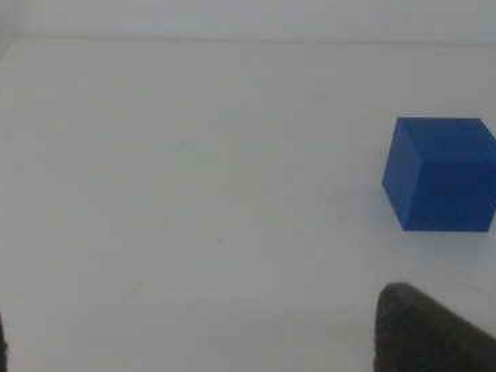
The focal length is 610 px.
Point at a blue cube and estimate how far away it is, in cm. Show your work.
Location: (446, 175)
Edge pixels: (448, 117), (448, 231)
Size in pixels = 231 - 117 = 114 px
Physical size ≈ 6.8 cm
Depth = focal length * physical size / size in pixels = 610 * 6.8 / 114 = 36.4 cm
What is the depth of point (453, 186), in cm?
34.2
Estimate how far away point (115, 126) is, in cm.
47.5
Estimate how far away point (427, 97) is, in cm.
51.4
